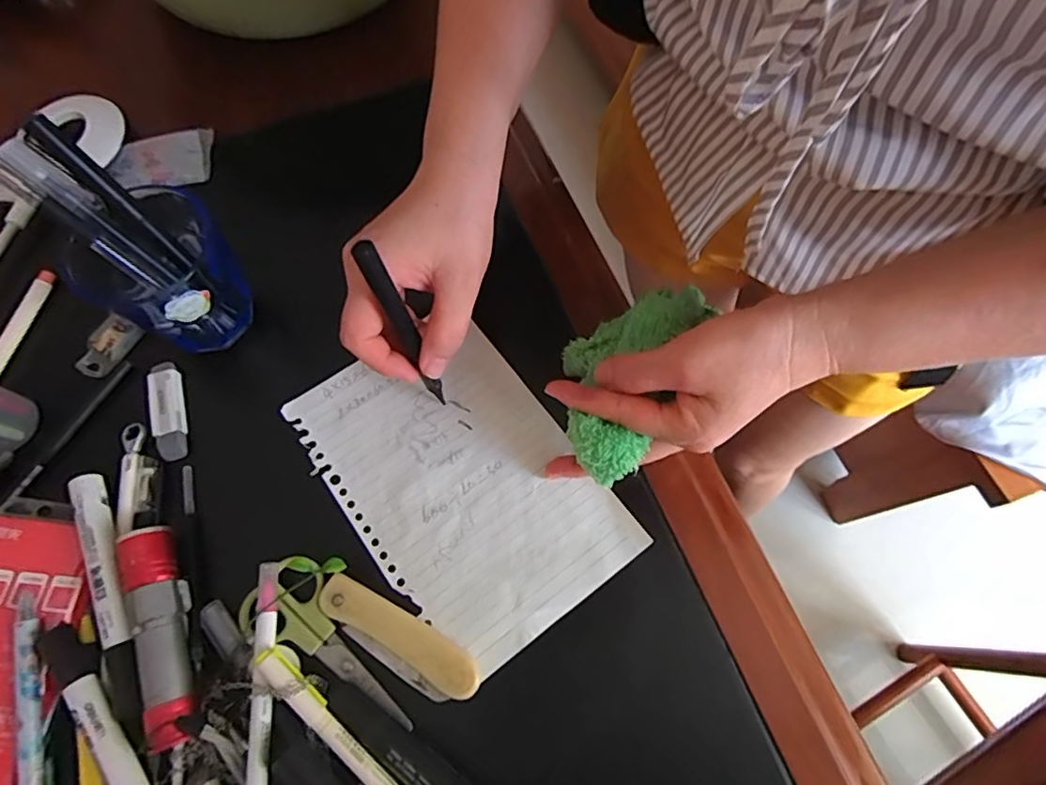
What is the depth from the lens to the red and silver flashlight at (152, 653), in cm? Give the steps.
Edge pixels: (142, 527), (177, 745)
Actual size parallel to the image plane ≈ 11.7 cm
Size in the image = √((177 − 142)² + (745 − 527)²) = 221 px
Focal length ≈ 570 px
Distance = focal length × actual size ÷ size in the image = 570 × 11.7 ÷ 221 = 30.2 cm
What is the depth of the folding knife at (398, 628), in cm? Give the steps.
Edge pixels: (325, 583), (477, 689)
Actual size parallel to the image plane ≈ 10.3 cm
Size in the image = √((477 − 325)² + (689 − 583)²) = 185 px
Distance = focal length × actual size ÷ size in the image = 570 × 10.3 ÷ 185 = 31.7 cm
